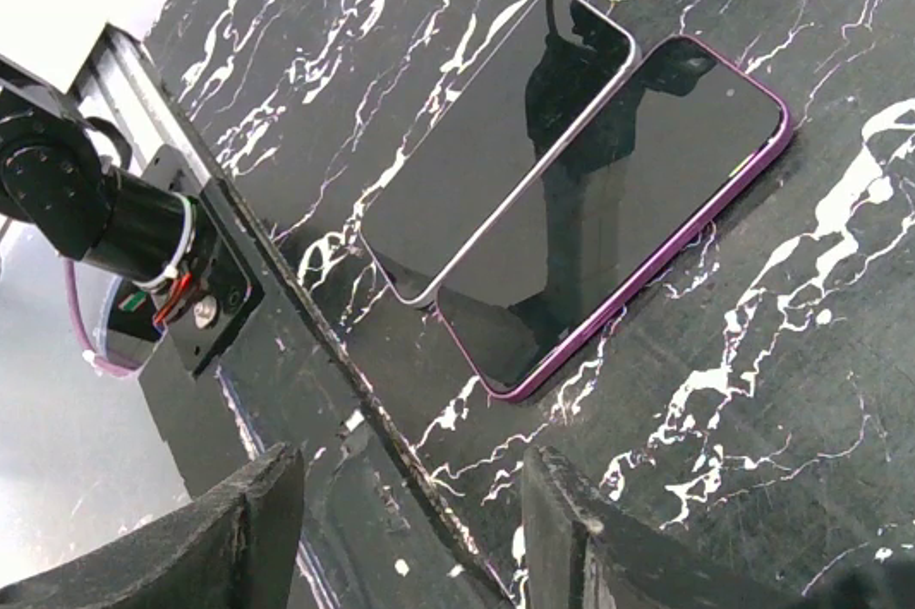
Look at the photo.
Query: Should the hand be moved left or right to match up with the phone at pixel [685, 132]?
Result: Right
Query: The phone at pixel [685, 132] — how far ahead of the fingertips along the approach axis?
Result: About 6.1 in
